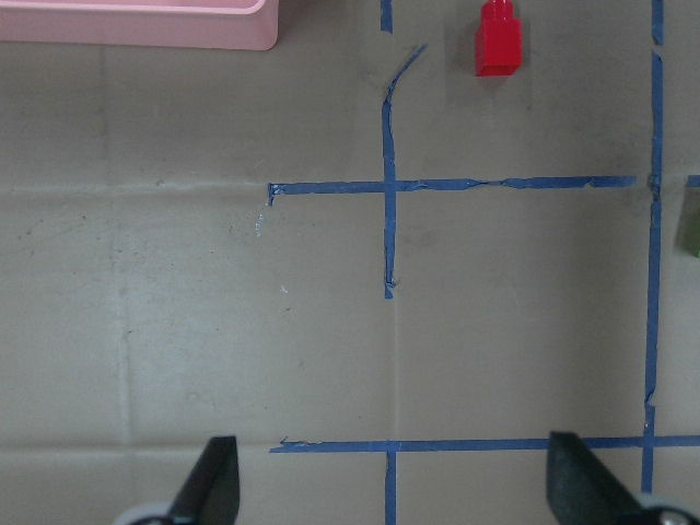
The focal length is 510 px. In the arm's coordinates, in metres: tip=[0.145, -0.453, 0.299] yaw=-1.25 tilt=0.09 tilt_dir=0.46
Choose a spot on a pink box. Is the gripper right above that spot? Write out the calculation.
Pink box: at (220, 24)
Spot straight below the gripper: (371, 324)
Offset right in the picture ≈ -0.111 m
Offset up in the picture ≈ 0.237 m
Picture right, in the arm's axes = (cos(yaw), sin(yaw)) = (cos(-1.25), sin(-1.25)) = (0.315, -0.949)
Picture up, in the arm's axes = (-sin(yaw), cos(yaw)) = (0.949, 0.315)
Move = offset right × picture right + offset up × picture up = -0.111 × (0.315, -0.949) + 0.237 × (0.949, 0.315) = (0.190, 0.180) m
New position = tip + move = (0.145, -0.453) + (0.190, 0.180) = (0.335, -0.273) m
Length of the move = √(0.190² + 0.180²) = 0.262 m
Lined up (within 0.02 m)? 0.262 ≥ 0.02, so no
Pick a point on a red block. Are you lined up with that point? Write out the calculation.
Red block: at (499, 35)
Spot straight below the gripper: (371, 324)
Offset right in the picture ≈ 0.108 m
Offset up in the picture ≈ 0.243 m
Picture right, in the arm's axes = (cos(yaw), sin(yaw)) = (cos(-1.25), sin(-1.25)) = (0.315, -0.949)
Picture up, in the arm's axes = (-sin(yaw), cos(yaw)) = (0.949, 0.315)
Move = offset right × picture right + offset up × picture up = 0.108 × (0.315, -0.949) + 0.243 × (0.949, 0.315) = (0.265, -0.026) m
New position = tip + move = (0.145, -0.453) + (0.265, -0.026) = (0.410, -0.479) m
Length of the move = √(0.265² + (-0.026)²) = 0.266 m
Lined up (within 0.02 m)? 0.266 ≥ 0.02, so no
